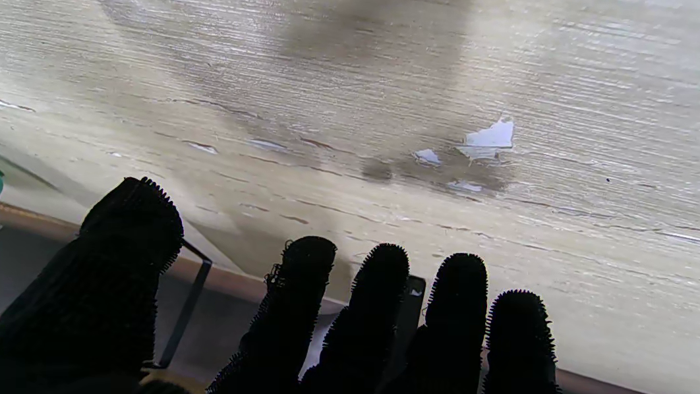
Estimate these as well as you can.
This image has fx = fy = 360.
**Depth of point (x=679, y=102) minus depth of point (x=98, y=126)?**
-104 millimeters

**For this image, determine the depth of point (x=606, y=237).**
157 millimeters

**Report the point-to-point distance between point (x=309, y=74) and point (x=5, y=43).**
140 millimeters

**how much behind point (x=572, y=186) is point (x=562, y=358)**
267 millimeters

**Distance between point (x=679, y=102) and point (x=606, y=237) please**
80 millimeters

